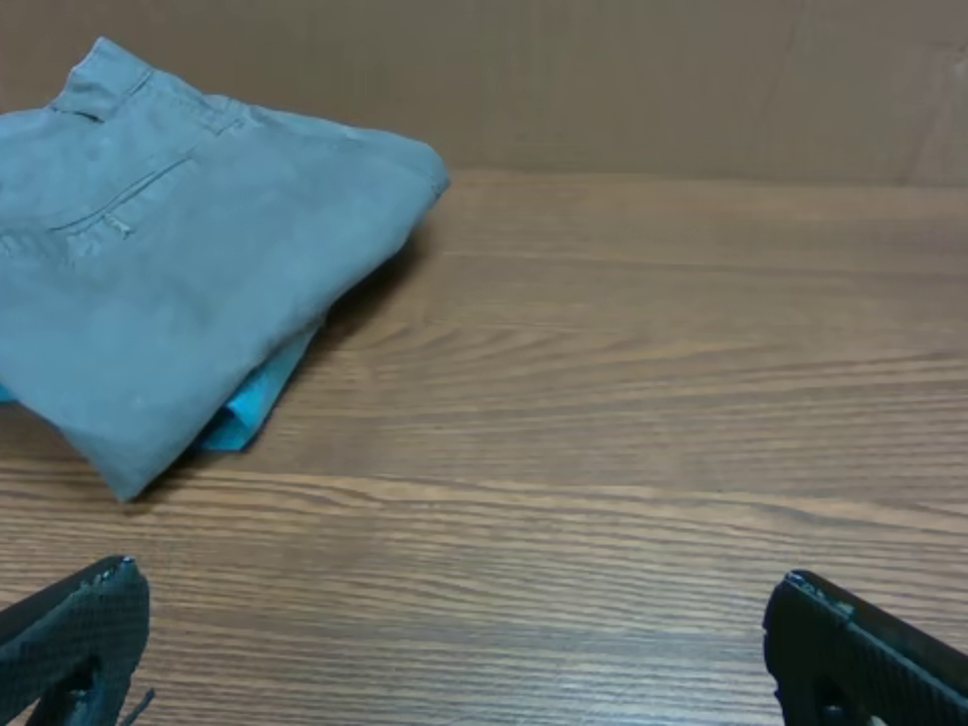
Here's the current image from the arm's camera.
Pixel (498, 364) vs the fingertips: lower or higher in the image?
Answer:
higher
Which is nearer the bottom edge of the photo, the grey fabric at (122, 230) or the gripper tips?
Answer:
the gripper tips
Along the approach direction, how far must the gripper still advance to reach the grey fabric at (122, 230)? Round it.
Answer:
approximately 0.26 m
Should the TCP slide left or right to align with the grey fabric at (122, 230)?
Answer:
left
